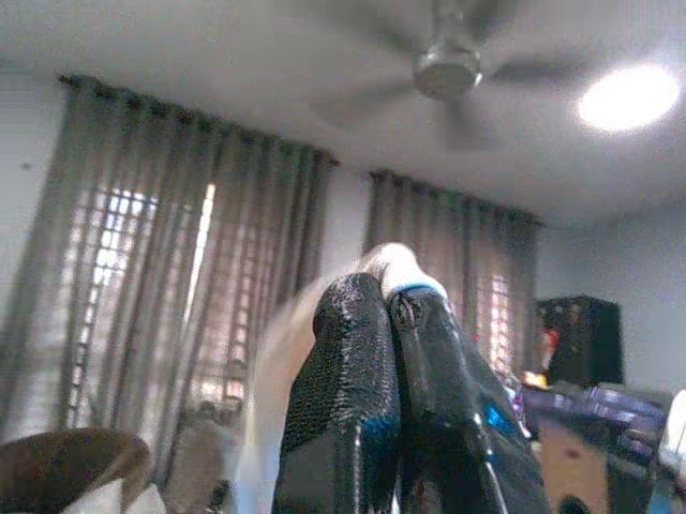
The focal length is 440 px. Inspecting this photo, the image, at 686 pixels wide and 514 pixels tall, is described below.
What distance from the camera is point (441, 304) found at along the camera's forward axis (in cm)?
8.2

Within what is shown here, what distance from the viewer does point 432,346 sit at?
0.229ft

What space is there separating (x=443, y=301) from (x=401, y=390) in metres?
0.024

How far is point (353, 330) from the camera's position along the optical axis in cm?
7.0

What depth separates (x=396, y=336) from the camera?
7.5 cm

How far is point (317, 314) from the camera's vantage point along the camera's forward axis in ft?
0.260

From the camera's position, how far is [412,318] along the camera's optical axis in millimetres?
77

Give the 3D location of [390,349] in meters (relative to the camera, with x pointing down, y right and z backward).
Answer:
(0.015, 0.007, -0.070)

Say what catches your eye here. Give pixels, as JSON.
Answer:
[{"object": "lit round lamp", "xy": [631, 96]}]

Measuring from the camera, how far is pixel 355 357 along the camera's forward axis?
0.066 meters

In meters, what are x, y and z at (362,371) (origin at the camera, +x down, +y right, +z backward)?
(0.017, 0.002, -0.064)

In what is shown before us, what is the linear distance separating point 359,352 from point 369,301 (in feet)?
0.047

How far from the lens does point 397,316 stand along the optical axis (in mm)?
79
